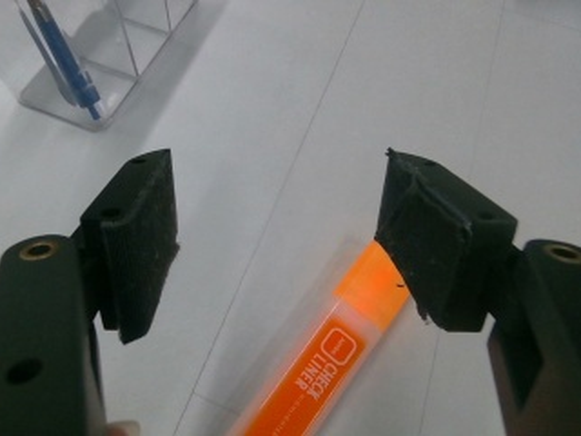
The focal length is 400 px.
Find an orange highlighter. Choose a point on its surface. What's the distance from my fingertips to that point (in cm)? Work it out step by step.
Where the fingertips would meet: at (269, 200), depth: about 10.8 cm
Orange highlighter: at (287, 413), depth: about 14.8 cm
Forward = object depth - fingertip depth = 14.8 - 10.8 = 4.0 cm
Right of the fingertips: about 0.9 cm
Down from the fingertips: about 7.8 cm
Total distance = sqrt(forward^2 + right^2 + down^2) = sqrt(4.0^2 + 0.9^2 + 7.8^2) = 8.8 cm
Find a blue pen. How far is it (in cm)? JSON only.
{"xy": [77, 77], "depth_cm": 19.3}
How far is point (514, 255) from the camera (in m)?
0.078
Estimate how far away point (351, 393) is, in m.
0.166
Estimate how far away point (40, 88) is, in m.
0.205
